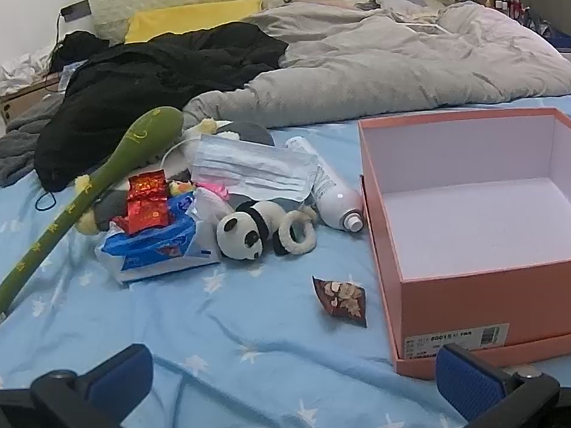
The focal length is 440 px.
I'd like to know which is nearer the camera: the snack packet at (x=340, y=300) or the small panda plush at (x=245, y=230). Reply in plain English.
Of the two, the snack packet at (x=340, y=300) and the small panda plush at (x=245, y=230), the one nearest the camera is the snack packet.
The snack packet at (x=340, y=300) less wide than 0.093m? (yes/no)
yes
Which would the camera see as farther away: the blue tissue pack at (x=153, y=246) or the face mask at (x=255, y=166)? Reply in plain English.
In terms of distance to the camera, between the blue tissue pack at (x=153, y=246) and the face mask at (x=255, y=166) the larger belongs to the face mask.
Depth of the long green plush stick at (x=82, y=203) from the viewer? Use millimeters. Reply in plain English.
The estimated depth of the long green plush stick at (x=82, y=203) from the camera is 569mm.
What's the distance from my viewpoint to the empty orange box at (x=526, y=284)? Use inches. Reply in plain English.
In camera coordinates, the empty orange box at (x=526, y=284) has a depth of 12.1in.
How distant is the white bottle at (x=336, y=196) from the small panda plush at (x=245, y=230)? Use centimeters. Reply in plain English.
The Euclidean distance from the small panda plush at (x=245, y=230) to the white bottle at (x=336, y=196) measures 12.6cm.
